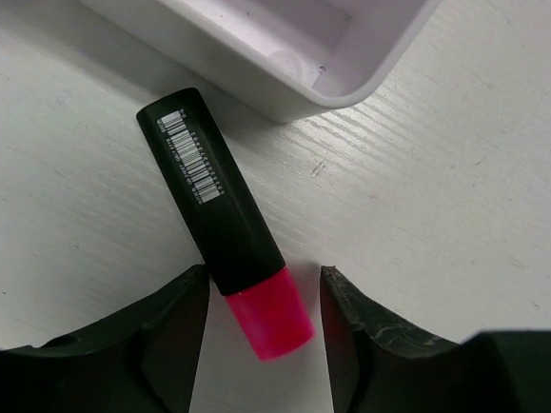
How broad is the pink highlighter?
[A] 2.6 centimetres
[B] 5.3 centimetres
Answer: A
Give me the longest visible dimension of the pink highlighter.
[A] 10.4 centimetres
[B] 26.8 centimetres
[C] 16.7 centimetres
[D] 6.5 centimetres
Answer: A
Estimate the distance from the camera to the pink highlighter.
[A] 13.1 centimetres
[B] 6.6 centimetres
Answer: A
